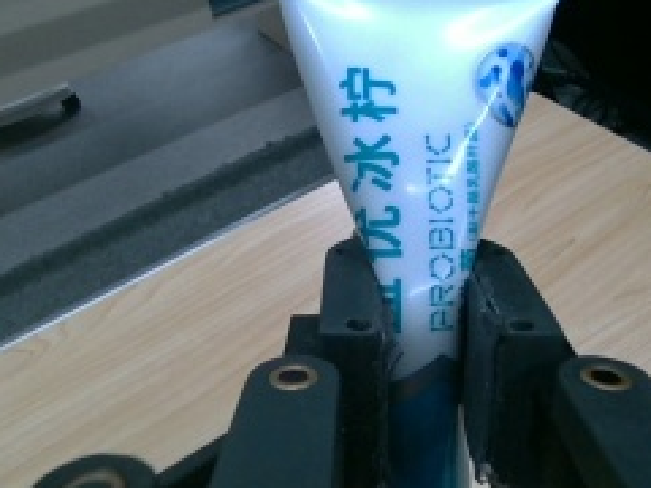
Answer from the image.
Which of the spot at pixel column 142, row 158 and the tube near column 419, row 117 is the camera farther from?
the spot at pixel column 142, row 158

If I'm looking through this camera, how far away is the spot at pixel column 462, row 258 (feet)?
approximately 0.3ft

What's the depth to the spot at pixel column 82, row 36 (feet)?
approximately 4.3ft

Are the camera and the spot at pixel column 134, row 9 separated by more than 10ft? Yes or no?
no

Between the spot at pixel column 55, row 231 and the spot at pixel column 85, row 326, what's closest to the camera?
the spot at pixel column 85, row 326

i need the depth for the spot at pixel column 199, row 158
(Unit: feet)
approximately 5.4ft

